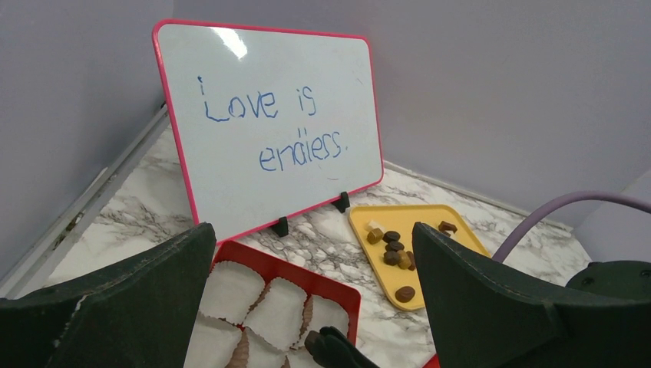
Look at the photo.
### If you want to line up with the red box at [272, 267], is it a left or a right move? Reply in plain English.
Relative to the gripper, the red box at [272, 267] is on the left.

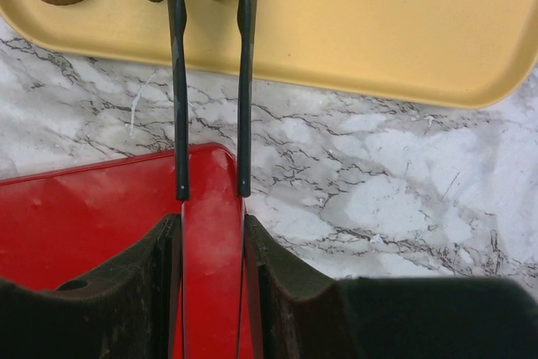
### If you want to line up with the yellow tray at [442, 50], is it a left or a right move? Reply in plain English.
Relative to the gripper, the yellow tray at [442, 50] is on the right.

